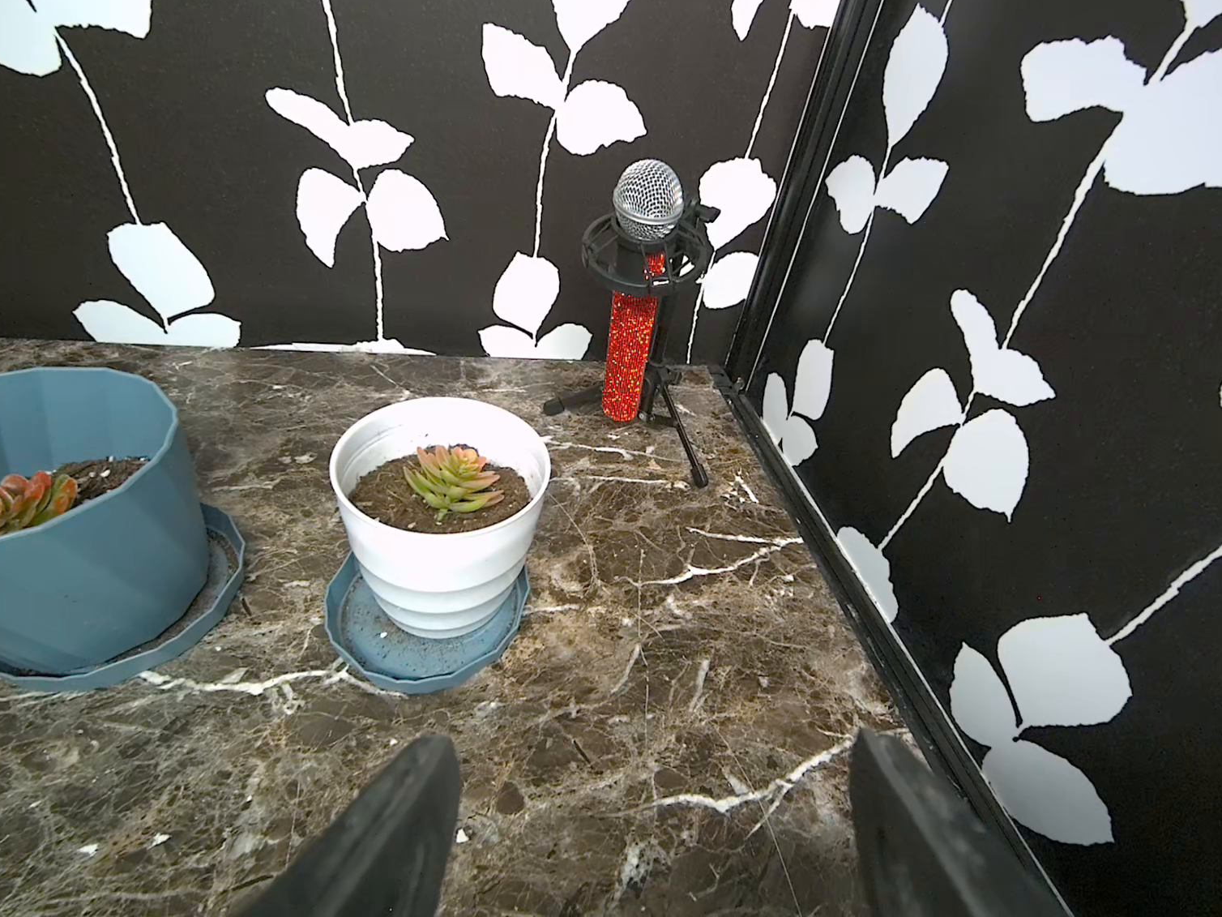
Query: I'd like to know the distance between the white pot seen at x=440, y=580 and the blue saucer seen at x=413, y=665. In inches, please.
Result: around 3.4 in
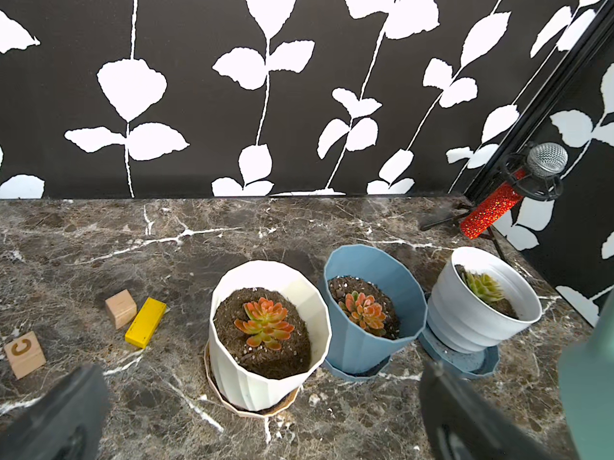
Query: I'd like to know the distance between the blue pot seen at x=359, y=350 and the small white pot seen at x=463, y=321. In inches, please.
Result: around 7.6 in
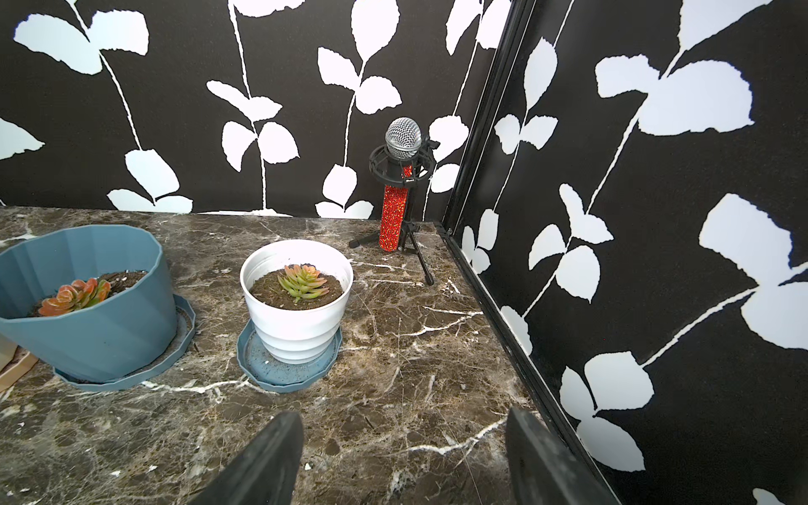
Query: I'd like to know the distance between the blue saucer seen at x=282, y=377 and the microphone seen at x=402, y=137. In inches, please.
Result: around 13.4 in
